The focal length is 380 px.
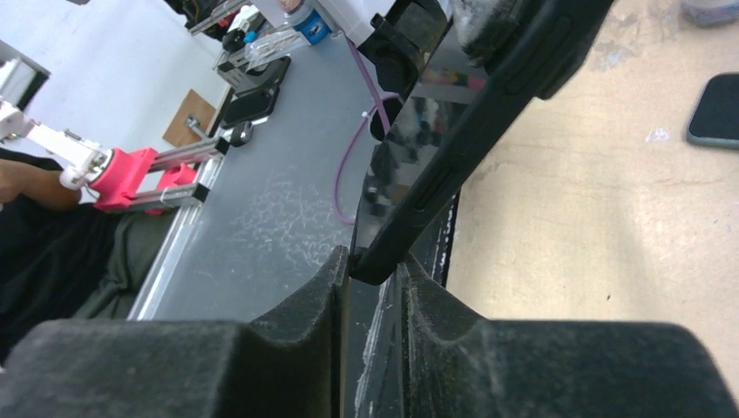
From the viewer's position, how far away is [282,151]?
2.110 ft

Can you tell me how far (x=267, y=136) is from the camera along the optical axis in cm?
69.8

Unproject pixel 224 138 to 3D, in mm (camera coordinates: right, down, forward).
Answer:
(-306, -153, 757)

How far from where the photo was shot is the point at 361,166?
518 millimetres

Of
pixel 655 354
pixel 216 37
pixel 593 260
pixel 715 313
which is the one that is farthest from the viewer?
pixel 216 37

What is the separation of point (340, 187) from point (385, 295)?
0.18m

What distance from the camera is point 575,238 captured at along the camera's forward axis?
327 millimetres

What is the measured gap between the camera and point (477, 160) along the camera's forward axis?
0.325 ft

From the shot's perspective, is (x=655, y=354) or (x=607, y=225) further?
(x=607, y=225)

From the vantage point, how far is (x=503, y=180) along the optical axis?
15.49 inches

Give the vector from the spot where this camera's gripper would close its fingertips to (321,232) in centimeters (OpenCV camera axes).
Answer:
(-7.1, 0.8, 34.7)

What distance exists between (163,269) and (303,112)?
38.1 centimetres

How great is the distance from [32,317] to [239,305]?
618 millimetres

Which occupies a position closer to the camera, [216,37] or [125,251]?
[125,251]

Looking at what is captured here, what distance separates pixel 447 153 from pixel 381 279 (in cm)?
5.4

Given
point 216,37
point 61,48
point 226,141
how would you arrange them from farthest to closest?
point 61,48 → point 216,37 → point 226,141

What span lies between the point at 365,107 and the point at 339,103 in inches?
2.57

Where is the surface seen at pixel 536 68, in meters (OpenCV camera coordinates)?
(0.036, -0.033, 0.085)

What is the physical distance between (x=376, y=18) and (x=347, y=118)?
0.750 ft

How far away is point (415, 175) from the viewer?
0.12 m

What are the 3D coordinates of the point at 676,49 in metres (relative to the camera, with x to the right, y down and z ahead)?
(0.285, -0.158, 0.355)

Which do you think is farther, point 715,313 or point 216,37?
point 216,37

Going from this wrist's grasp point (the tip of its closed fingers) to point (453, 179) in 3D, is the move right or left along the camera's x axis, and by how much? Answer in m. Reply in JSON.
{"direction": "right", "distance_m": 0.023}

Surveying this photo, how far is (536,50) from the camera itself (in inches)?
3.22

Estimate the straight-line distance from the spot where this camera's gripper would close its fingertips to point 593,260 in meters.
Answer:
0.24

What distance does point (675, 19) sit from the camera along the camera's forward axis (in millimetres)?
369

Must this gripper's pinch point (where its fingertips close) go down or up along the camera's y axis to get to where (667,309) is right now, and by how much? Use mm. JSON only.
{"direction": "down", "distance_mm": 53}
